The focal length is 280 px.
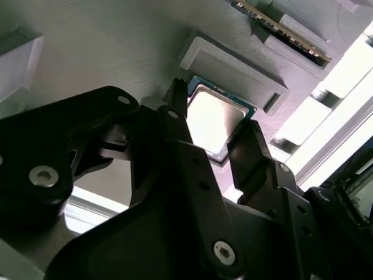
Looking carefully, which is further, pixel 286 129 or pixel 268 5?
pixel 286 129

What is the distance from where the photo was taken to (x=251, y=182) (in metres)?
0.129

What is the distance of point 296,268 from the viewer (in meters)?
0.069

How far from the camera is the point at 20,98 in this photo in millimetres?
165

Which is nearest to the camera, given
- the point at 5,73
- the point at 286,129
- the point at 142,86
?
the point at 5,73

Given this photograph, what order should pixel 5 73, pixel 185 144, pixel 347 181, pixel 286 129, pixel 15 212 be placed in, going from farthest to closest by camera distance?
pixel 347 181 > pixel 286 129 > pixel 5 73 > pixel 185 144 > pixel 15 212

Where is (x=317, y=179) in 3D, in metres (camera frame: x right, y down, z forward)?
(0.096, 0.029, 0.204)

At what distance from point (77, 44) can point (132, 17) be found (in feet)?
0.108

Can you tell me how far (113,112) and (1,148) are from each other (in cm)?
3.9

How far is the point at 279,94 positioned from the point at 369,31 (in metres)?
0.060

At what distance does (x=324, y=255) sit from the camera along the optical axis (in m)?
0.077

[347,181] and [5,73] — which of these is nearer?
[5,73]

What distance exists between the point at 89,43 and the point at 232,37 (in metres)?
0.074

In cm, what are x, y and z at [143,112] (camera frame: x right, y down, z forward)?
(-1.8, -1.1, 11.6)

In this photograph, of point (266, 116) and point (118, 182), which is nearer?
point (266, 116)

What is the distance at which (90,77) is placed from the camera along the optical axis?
0.157 meters

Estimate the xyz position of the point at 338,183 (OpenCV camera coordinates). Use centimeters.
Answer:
(63.1, 18.1, 116.2)

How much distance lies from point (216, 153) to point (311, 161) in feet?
0.259

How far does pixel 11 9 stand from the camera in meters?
0.138

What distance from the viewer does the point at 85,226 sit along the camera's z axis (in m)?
0.236

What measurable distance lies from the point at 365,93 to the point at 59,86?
180mm

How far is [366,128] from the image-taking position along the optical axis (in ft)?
0.590

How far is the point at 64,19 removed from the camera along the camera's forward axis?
14.0 centimetres
